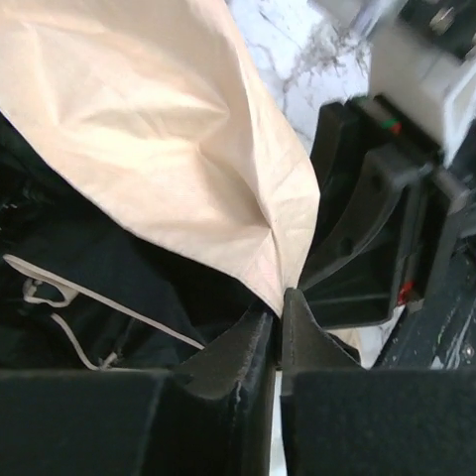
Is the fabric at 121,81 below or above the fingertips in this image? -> above
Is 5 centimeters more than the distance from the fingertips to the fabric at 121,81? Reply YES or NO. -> NO
